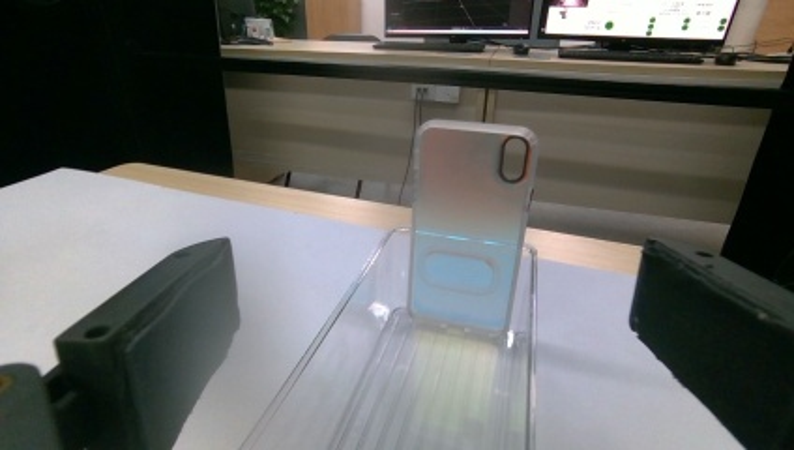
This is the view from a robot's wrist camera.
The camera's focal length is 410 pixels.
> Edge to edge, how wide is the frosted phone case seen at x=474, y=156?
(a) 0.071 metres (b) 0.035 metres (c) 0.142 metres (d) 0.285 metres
(a) 0.071 metres
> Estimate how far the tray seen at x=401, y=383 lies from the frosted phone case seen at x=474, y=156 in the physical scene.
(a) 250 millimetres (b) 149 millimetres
(b) 149 millimetres
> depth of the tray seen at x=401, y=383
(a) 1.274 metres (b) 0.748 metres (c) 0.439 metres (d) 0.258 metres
(d) 0.258 metres
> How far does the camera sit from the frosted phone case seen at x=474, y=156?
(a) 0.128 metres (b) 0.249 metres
(b) 0.249 metres
